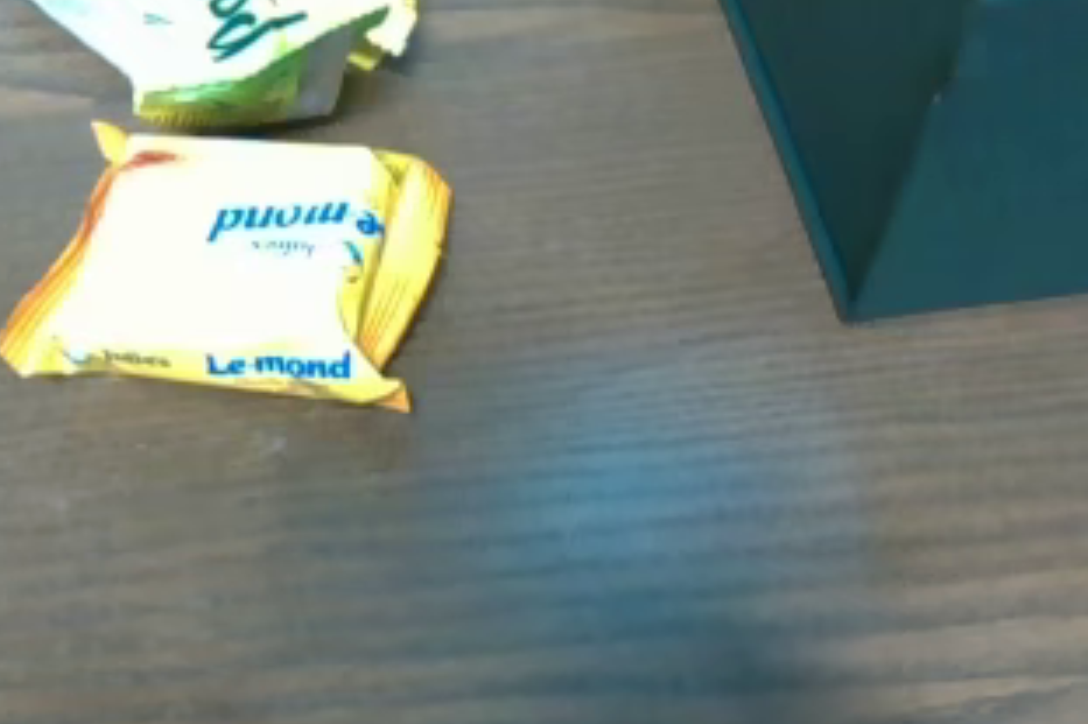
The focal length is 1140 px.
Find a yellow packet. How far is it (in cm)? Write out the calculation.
Location: (239, 271)
Endpoints: (66, 247), (425, 283)
Size in pixels = sqrt((425 - 66)**2 + (283 - 247)**2) = 361 px
True size ~ 7.1 cm
Depth = focal length * true size / size in pixels = 1140 * 7.1 / 361 = 22.4 cm
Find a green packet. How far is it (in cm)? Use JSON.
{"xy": [225, 33], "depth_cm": 23.6}
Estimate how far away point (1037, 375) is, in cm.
22.8
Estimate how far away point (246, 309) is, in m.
0.215
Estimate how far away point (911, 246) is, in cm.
21.6
